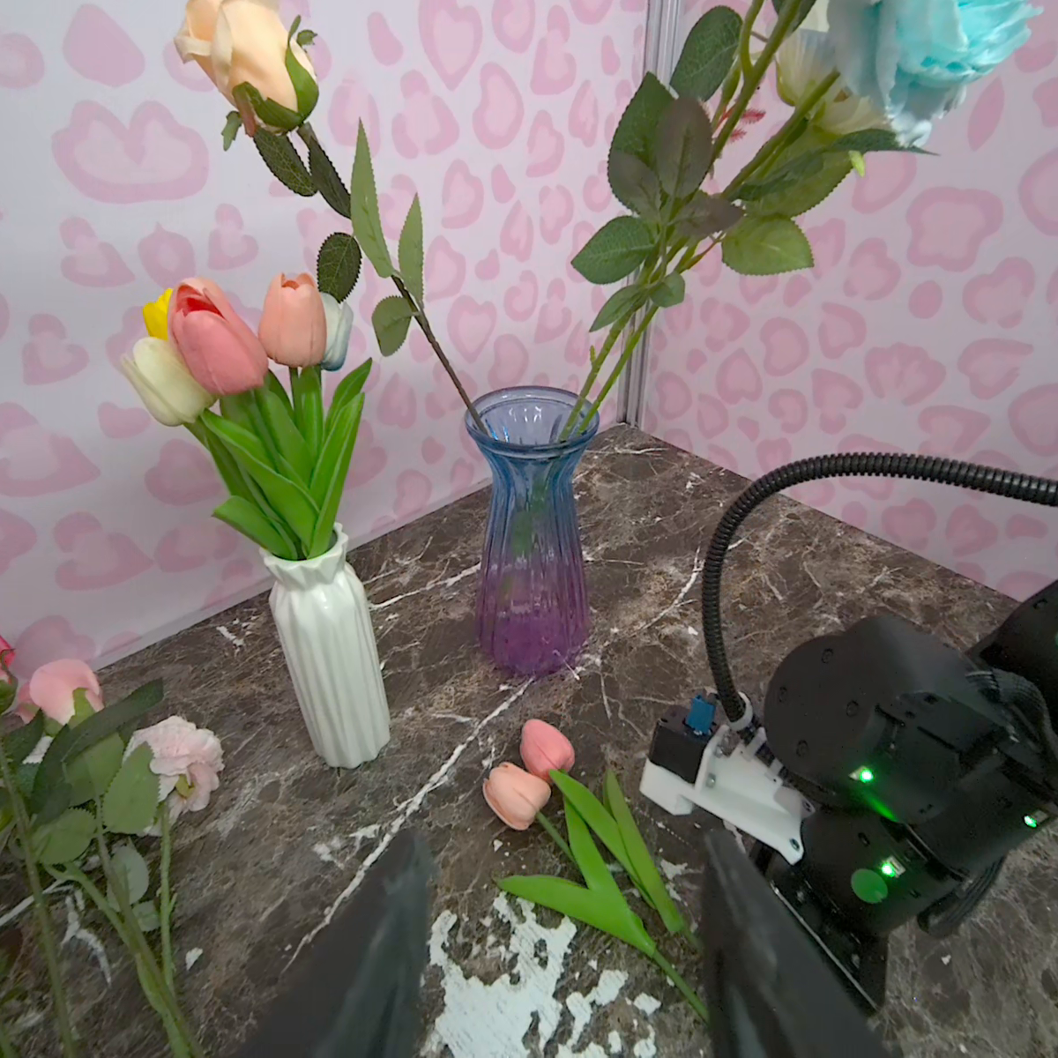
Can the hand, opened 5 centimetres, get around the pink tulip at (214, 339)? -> yep
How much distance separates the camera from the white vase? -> 37.6 centimetres
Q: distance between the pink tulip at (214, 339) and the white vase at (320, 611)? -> 17.4 centimetres
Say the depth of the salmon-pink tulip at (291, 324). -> 30.4 centimetres
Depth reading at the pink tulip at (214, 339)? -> 25.6 centimetres
